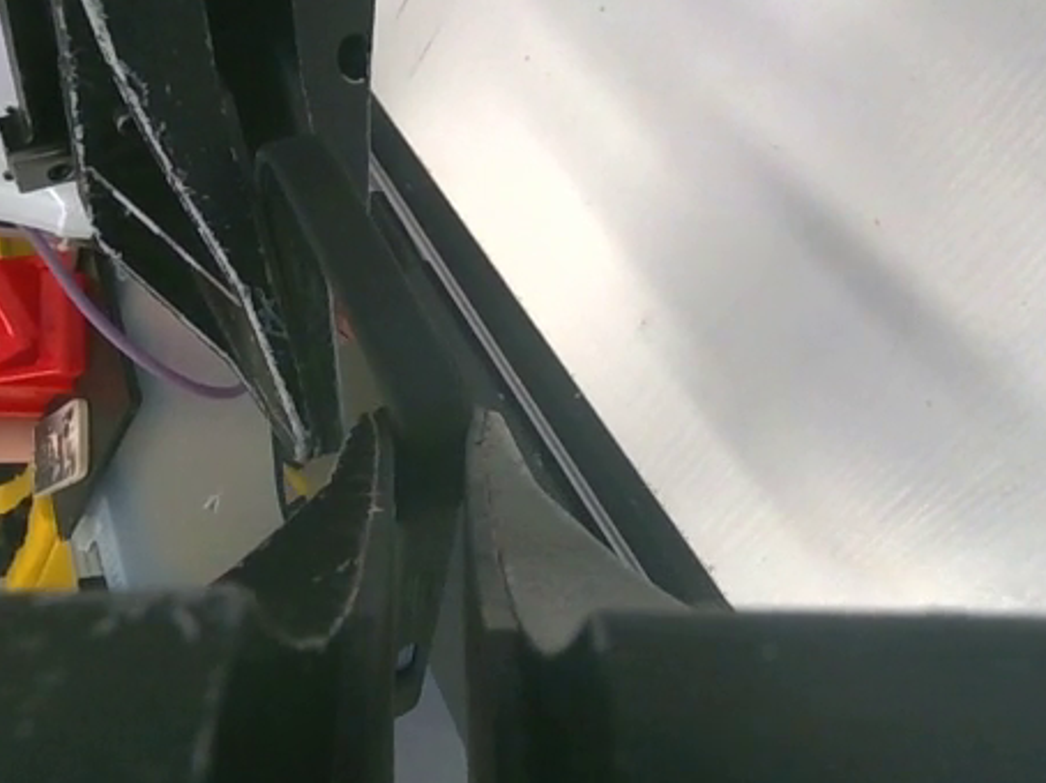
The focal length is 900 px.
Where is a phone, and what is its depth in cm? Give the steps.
Location: (63, 436)
Edges: (61, 406), (61, 489)
Size in pixels = 489 − 406 = 83 px
Actual size ≈ 7.9 cm
Distance = focal length × actual size / size in pixels = 900 × 7.9 / 83 = 85.7 cm
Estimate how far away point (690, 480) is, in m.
0.35
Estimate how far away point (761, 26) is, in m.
0.34
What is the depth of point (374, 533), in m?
0.09
